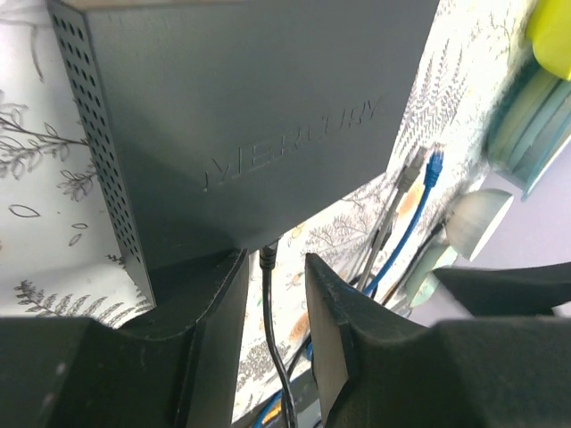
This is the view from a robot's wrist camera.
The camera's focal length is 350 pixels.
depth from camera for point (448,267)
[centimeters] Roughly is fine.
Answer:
23 centimeters
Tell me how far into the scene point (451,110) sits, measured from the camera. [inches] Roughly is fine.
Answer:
13 inches
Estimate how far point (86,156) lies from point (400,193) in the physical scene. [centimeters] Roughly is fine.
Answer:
28 centimeters
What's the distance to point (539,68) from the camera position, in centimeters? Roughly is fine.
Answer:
43 centimeters
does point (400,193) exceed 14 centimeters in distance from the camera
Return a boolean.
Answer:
true
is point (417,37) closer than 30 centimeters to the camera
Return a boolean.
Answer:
true
